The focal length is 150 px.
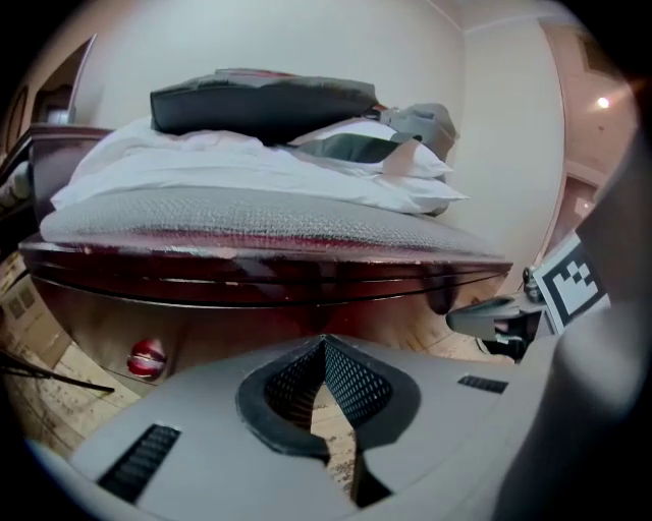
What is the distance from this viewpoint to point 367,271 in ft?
0.298

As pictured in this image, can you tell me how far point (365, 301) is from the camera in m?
0.100

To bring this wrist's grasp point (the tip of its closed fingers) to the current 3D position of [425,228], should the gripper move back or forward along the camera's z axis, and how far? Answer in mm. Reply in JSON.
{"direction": "forward", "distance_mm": 57}

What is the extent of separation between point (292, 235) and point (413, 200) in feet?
0.703

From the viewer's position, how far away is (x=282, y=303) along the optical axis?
0.267 feet

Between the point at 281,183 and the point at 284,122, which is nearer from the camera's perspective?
the point at 281,183

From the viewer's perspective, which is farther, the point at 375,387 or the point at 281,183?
the point at 281,183

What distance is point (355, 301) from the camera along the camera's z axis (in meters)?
0.097

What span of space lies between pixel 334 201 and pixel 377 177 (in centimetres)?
10.6

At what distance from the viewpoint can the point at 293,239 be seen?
0.084 metres

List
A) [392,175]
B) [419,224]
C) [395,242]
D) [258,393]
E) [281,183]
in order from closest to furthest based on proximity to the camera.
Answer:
[258,393]
[395,242]
[281,183]
[419,224]
[392,175]

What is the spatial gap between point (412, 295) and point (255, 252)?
0.120 m

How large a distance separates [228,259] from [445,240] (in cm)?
21.2

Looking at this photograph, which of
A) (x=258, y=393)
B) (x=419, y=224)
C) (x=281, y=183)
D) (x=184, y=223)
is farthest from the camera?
(x=419, y=224)

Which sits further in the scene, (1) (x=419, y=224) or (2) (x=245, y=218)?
(1) (x=419, y=224)

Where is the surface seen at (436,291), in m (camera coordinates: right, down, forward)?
(0.112, 0.031, 0.128)

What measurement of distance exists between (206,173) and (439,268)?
9.40 inches

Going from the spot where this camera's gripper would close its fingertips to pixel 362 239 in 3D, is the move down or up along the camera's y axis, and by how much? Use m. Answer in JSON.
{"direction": "up", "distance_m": 0.067}

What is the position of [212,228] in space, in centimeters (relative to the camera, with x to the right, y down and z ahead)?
(-5.8, -1.7, 7.3)

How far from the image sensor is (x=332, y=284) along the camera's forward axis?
87 millimetres

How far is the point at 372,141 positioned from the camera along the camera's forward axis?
167 millimetres

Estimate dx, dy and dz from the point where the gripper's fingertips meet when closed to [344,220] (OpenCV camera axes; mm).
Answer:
(11, -84, 6)

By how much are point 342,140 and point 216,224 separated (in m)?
0.194

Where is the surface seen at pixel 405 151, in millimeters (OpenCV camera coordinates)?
(135, -173, 197)

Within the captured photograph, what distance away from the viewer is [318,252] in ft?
0.262

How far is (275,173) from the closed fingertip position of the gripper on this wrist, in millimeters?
164

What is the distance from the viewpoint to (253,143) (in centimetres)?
19.9
